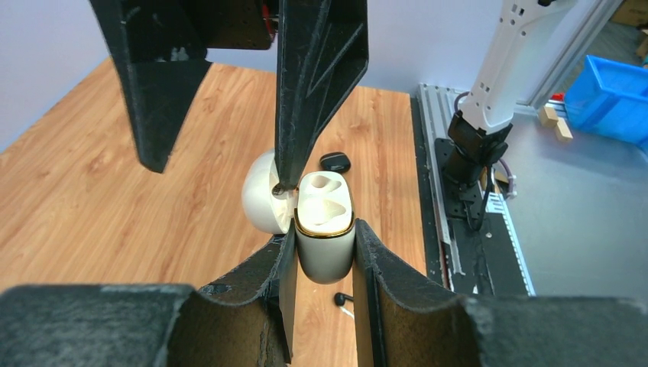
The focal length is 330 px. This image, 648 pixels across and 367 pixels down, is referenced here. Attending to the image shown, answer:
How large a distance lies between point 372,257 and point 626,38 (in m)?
4.146

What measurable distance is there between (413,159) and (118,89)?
62.1 cm

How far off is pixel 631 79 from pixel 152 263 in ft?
3.617

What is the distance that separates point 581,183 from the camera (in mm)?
662

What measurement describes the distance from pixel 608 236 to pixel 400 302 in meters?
0.711

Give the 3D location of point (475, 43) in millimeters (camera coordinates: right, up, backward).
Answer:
(332, 327, -748)

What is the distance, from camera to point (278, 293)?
7.7 cm

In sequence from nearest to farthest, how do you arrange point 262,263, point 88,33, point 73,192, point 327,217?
1. point 262,263
2. point 327,217
3. point 73,192
4. point 88,33

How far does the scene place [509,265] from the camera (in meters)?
0.513

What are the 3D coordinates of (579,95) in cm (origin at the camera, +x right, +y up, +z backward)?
(59.9, 21.7, -78.4)

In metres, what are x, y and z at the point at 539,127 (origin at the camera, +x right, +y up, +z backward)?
(0.496, 0.140, -0.774)

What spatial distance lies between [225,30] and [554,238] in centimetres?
61.3

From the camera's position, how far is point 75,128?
1.950 ft

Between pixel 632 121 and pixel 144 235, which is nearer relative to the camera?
pixel 144 235

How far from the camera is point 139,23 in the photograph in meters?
0.133

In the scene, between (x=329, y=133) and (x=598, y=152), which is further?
(x=598, y=152)

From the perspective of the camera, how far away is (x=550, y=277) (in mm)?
510

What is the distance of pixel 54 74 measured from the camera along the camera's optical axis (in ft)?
2.038

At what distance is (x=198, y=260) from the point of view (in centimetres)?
46.1

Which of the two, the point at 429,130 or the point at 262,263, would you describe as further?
the point at 429,130

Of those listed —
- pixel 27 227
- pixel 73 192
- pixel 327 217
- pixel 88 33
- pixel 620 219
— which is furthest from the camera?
pixel 88 33

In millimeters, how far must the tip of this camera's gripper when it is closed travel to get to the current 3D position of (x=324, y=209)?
33

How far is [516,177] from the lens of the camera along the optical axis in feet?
2.129

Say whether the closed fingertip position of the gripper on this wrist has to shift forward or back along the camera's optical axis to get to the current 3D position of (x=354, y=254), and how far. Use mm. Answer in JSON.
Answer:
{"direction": "back", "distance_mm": 20}

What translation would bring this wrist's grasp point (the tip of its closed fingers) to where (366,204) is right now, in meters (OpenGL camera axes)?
(0.063, -0.013, -0.412)

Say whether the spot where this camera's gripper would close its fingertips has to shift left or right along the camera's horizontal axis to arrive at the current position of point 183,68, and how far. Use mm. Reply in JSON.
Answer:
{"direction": "left", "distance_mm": 71}

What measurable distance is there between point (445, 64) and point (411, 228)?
465 millimetres
